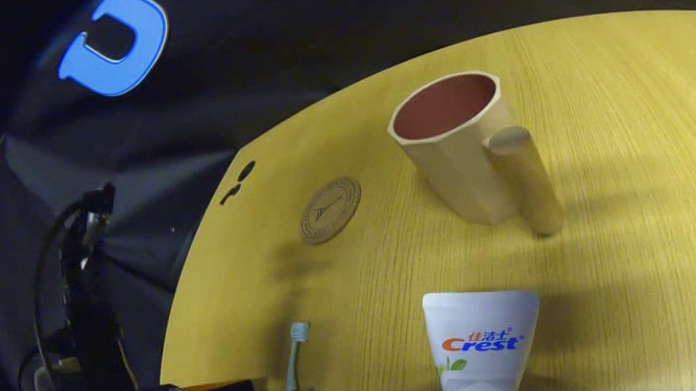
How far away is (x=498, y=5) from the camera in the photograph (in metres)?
0.389

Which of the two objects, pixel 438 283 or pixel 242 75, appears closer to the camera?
pixel 438 283

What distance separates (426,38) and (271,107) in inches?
13.84

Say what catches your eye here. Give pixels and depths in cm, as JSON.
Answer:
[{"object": "white toothpaste tube", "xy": [480, 350], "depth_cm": 10.5}, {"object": "toothbrush", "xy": [295, 359], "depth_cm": 27.7}, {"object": "beige cup", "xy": [459, 146], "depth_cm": 17.6}]

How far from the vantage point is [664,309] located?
0.106 m

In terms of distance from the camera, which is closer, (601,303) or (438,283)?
(601,303)

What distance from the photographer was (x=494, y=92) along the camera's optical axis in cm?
18.5

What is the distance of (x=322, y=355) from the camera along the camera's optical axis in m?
0.260

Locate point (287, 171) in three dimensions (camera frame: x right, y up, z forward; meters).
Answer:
(-0.101, 0.046, 0.543)

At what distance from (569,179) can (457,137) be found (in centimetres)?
10.4

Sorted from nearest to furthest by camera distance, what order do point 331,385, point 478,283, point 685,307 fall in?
point 685,307, point 478,283, point 331,385

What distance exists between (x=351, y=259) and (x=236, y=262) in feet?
0.868

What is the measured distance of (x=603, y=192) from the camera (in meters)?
0.176

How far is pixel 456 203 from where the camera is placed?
22.0 cm

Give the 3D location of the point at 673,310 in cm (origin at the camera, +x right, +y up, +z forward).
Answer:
(16.5, -6.4, 10.2)

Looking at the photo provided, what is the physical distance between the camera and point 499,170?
15.2 centimetres

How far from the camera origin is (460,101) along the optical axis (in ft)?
0.724

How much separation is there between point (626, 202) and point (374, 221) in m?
0.220
